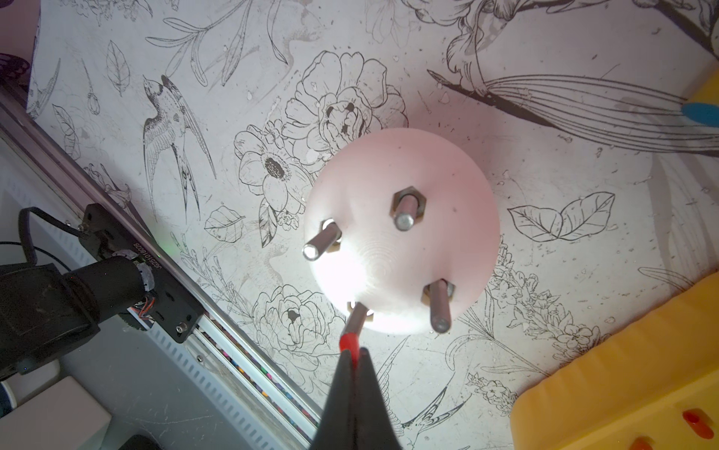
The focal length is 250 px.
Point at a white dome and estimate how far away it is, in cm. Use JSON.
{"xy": [401, 234], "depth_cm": 11.0}
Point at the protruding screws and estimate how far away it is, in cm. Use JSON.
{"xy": [360, 316], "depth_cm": 11.8}
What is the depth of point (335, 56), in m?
0.208
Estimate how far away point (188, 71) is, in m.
0.249
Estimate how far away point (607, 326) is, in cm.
20.0
